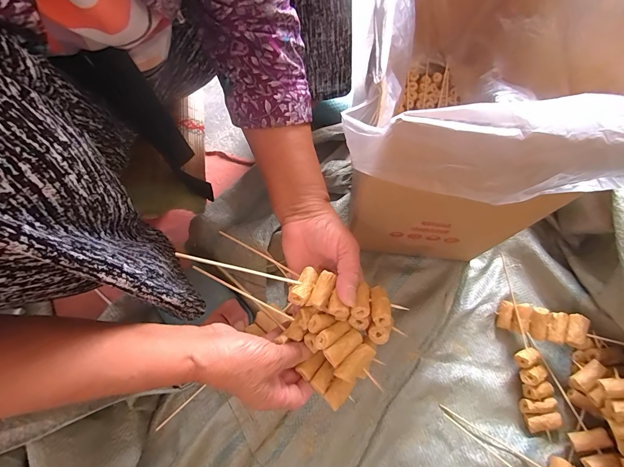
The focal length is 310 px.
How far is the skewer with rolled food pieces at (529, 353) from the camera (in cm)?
41.6
